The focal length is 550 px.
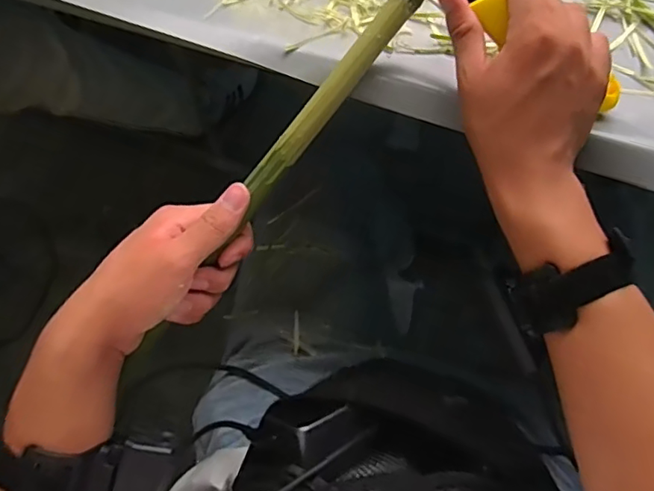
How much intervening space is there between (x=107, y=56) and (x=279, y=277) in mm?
645

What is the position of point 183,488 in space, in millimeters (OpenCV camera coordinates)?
(-122, 208, 524)

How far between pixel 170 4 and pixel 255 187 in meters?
0.164

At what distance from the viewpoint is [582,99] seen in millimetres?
316

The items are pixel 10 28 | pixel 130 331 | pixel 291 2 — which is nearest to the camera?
pixel 130 331

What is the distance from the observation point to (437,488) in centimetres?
36.9

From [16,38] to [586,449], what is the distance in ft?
3.078

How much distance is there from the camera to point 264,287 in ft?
1.945

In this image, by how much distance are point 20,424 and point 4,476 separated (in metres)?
0.030

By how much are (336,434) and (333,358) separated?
112mm

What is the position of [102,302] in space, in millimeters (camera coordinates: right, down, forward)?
(-134, 32, 353)

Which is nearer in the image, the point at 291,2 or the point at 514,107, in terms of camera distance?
the point at 514,107

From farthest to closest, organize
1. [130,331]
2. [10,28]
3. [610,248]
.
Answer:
[10,28]
[130,331]
[610,248]

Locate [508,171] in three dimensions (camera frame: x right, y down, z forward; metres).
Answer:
(0.110, -0.045, 0.319)

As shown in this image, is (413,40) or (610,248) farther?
(413,40)

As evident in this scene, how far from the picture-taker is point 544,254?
0.309m

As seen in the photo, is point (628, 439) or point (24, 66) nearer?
point (628, 439)

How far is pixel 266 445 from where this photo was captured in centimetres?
44.7

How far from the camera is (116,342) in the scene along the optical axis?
1.177 feet

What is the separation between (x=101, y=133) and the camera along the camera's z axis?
114.5cm

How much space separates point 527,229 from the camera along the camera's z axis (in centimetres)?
31.3

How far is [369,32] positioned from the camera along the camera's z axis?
35.3 centimetres

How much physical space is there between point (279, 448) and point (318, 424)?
36 millimetres
